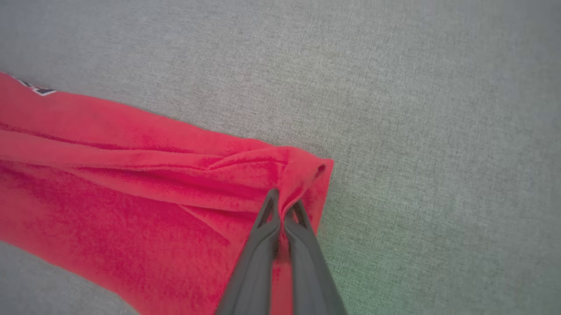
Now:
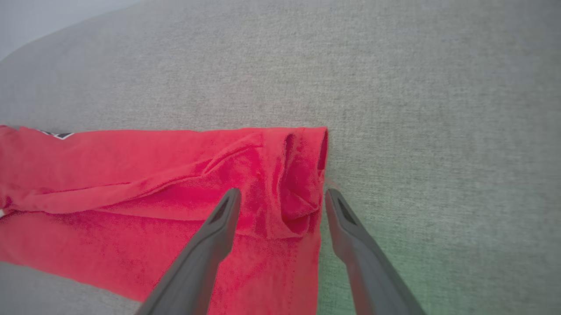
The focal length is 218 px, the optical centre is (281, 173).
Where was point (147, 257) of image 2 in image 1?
[125, 249]
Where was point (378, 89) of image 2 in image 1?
[387, 131]
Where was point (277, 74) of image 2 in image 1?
[293, 87]
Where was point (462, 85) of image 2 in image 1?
[460, 149]
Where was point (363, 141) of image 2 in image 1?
[363, 181]
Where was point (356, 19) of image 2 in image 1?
[380, 51]
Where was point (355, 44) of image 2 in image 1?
[374, 78]
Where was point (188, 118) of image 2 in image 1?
[190, 109]
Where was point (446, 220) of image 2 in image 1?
[419, 270]
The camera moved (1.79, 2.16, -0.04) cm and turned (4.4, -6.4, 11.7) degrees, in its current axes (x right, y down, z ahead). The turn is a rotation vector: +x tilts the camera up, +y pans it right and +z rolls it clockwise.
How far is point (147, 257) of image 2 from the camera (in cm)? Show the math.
In image 1: (125, 249)
Lens distortion: small
Without the rotation = (125, 249) rotated by (-4.4, 6.4, -11.7) degrees = (174, 290)
Shift in y = 290 - 257 = 33 px
Pixels from centre = 290 - 173 = 117 px
Depth = (focal length * move down - pixels from centre * move ahead) / shift = (218 * 2.16 - 117 * (-0.04)) / 33 = (470.88 - (-4.68)) / 33 = 475.56 / 33 = 14.4 cm
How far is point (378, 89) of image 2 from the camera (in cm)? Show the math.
In image 1: (387, 131)
Lens distortion: small
Without the rotation = (387, 131) rotated by (-4.4, 6.4, -11.7) degrees = (407, 122)
Shift in y = 122 - 89 = 33 px
Pixels from centre = 122 - 173 = -51 px
Depth = (focal length * move down - pixels from centre * move ahead) / shift = (218 * 2.16 - (-51) * (-0.04)) / 33 = (470.88 - 2.04) / 33 = 468.84 / 33 = 14.2 cm
